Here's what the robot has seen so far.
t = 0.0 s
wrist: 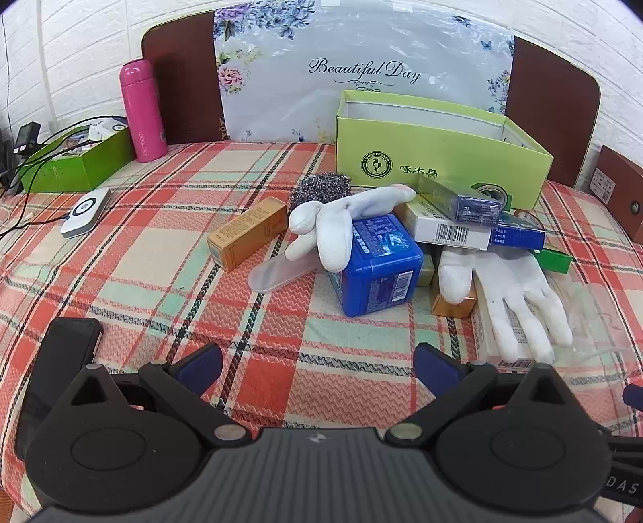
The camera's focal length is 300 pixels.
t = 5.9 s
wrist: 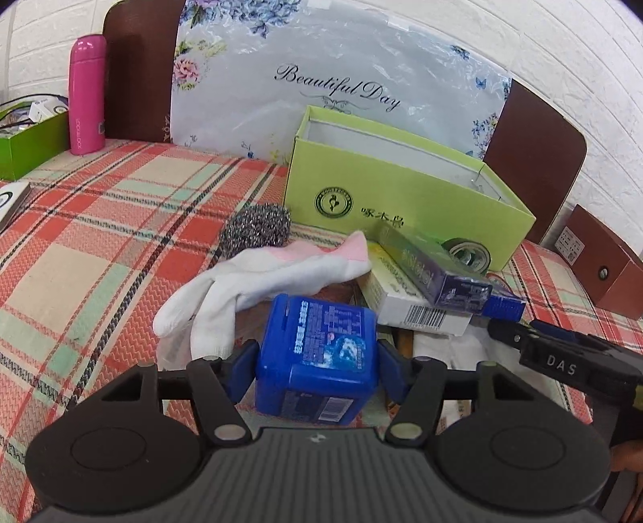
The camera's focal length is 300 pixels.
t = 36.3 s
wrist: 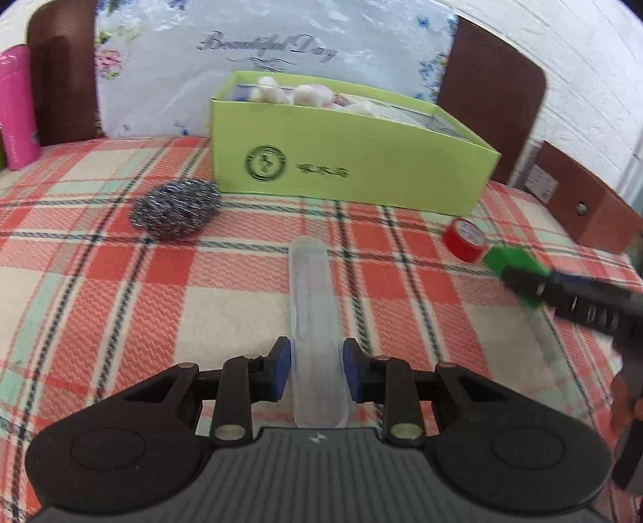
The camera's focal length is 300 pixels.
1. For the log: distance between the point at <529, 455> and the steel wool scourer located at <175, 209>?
As the crow flies, the point at <529, 455> to the steel wool scourer located at <175, 209> is 21.6 cm.
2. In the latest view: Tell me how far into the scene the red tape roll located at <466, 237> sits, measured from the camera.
In camera coordinates, the red tape roll located at <466, 237> has a depth of 26.0 cm.
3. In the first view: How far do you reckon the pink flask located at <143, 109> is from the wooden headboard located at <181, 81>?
The distance separating the pink flask located at <143, 109> and the wooden headboard located at <181, 81> is roughly 8.7 cm.
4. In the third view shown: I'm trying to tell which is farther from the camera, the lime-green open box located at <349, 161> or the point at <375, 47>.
Comparing the lime-green open box located at <349, 161> with the point at <375, 47>, the object at greater depth is the point at <375, 47>.
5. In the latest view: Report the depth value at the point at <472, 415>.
The camera is separated from the point at <472, 415> by 6.1 cm.
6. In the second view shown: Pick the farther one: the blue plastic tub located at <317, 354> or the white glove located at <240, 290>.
Depth comparison of the blue plastic tub located at <317, 354> and the white glove located at <240, 290>: the farther is the white glove.
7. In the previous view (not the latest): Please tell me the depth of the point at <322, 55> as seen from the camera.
The point at <322, 55> has a depth from the camera of 32.0 cm.
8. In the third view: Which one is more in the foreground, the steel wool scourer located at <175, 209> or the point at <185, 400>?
Comparing how far the steel wool scourer located at <175, 209> and the point at <185, 400> are from the camera, the nearer is the point at <185, 400>.
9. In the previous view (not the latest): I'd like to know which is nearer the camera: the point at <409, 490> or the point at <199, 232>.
Of the point at <409, 490> and the point at <199, 232>, the shallower in depth is the point at <409, 490>.
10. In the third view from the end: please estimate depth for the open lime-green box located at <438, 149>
The distance from the camera to the open lime-green box located at <438, 149> is 30.0 cm.
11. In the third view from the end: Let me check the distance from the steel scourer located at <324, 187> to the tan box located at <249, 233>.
The steel scourer located at <324, 187> and the tan box located at <249, 233> sit about 9.1 cm from each other.
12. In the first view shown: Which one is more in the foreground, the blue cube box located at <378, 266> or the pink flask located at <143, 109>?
Looking at the blue cube box located at <378, 266> and the pink flask located at <143, 109>, what sits nearer the lens is the blue cube box.
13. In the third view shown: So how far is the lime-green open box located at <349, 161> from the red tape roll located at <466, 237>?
Straight-line distance, the lime-green open box located at <349, 161> to the red tape roll located at <466, 237>: 13.1 cm.
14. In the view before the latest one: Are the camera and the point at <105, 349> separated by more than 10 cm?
yes
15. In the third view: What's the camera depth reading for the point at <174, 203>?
Relative to the camera, the point at <174, 203> sits at a depth of 18.4 cm.
